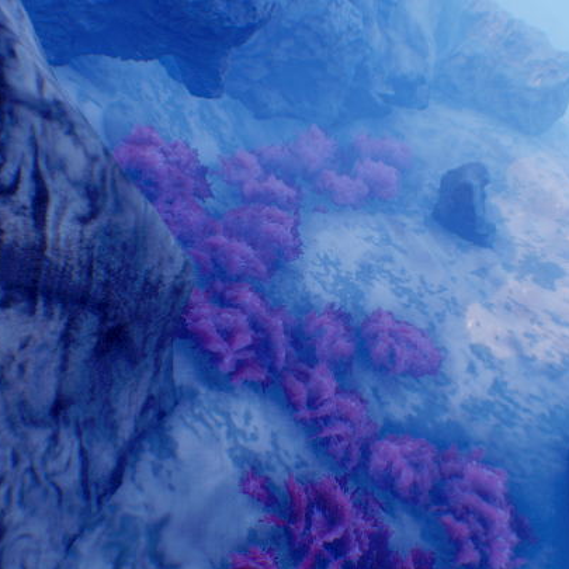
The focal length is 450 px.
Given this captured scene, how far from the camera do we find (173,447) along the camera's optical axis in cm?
491

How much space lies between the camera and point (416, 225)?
1116 cm

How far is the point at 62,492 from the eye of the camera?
359 cm

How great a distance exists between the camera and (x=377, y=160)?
39.9 feet

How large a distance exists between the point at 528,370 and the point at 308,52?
30.8 feet

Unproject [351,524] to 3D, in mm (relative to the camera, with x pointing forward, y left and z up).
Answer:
(4952, -768, -2622)

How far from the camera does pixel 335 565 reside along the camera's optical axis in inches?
188

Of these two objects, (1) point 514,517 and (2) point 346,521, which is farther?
(1) point 514,517

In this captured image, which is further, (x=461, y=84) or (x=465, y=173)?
(x=461, y=84)

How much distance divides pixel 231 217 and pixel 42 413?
18.3 feet

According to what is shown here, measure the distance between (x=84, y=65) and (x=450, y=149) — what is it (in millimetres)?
9954

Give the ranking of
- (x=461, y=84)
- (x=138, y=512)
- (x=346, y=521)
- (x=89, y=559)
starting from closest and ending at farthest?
(x=89, y=559)
(x=138, y=512)
(x=346, y=521)
(x=461, y=84)

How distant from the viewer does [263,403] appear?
21.4 ft

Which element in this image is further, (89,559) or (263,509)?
(263,509)

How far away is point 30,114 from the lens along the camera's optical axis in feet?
9.02

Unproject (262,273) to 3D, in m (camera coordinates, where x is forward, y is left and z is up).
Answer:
(8.09, 0.35, 0.21)

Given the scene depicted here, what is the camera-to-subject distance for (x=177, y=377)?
18.6 feet

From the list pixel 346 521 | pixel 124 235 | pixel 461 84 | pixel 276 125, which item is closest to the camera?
pixel 124 235

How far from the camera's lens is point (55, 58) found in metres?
7.64

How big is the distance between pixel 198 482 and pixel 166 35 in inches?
273

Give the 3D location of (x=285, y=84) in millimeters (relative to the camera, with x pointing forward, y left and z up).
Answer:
(12520, -105, 5612)

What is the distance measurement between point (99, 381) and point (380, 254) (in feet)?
24.3

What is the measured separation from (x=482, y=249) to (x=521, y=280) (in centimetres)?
124
